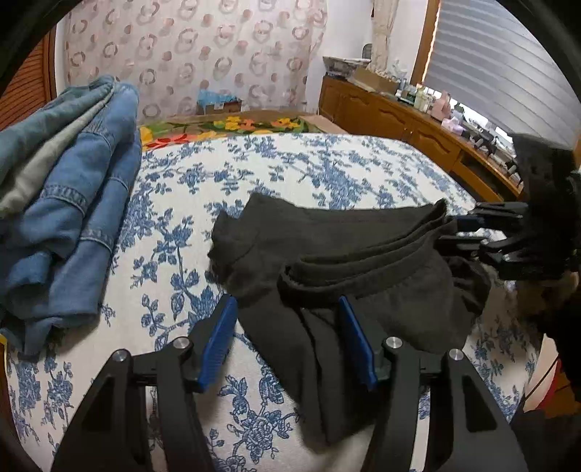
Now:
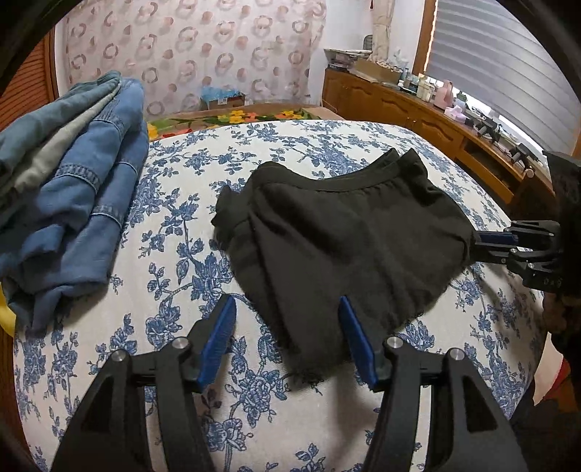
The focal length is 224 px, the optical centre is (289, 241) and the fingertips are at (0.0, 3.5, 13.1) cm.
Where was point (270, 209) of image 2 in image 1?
[271, 242]
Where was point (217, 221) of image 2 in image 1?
[214, 254]
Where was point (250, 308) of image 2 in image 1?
[250, 349]
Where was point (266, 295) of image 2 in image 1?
[267, 335]
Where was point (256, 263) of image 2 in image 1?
[255, 301]
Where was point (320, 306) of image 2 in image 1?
[322, 342]
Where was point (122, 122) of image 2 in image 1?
[112, 134]
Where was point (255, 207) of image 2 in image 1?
[254, 239]
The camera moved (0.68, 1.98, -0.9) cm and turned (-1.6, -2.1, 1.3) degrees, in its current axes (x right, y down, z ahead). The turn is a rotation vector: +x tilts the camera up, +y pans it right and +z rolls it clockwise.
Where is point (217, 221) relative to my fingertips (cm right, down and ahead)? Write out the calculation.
Match in image 1: (214, 254)
Lens distortion: small
Corrected for the turn = (214, 254) rotated by (1.6, 2.1, -1.3) degrees = (223, 249)
Disparity in y = 249 - 221 = 28 px
Pixels from centre = 249 - 241 = 8 px
Depth = (focal length × move down - pixels from centre × move ahead) / disparity = (224 × 1.98 - 8 × (-0.9)) / 28 = (443.52 - (-7.2)) / 28 = 450.72 / 28 = 16.1 cm
Right of the camera ≈ -5.4 cm
Down from the camera ≈ -1.5 cm
Offset = (right, down, depth) - fingertips = (-5.4, -1.5, 16.1) - (0.0, 3.5, 13.1) = (-5.4, -5.0, 3.0) cm
Between the fingers? no
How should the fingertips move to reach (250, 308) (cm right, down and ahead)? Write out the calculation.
Match in image 1: (250, 349)
Lens distortion: too large to triangulate
Depth ≈ 13.2 cm
Right of the camera ≈ -2.4 cm
Down from the camera ≈ 4.2 cm
Offset = (right, down, depth) - fingertips = (-2.4, 4.2, 13.2) - (0.0, 3.5, 13.1) = (-2.4, 0.7, 0.1) cm
Between the fingers? maybe
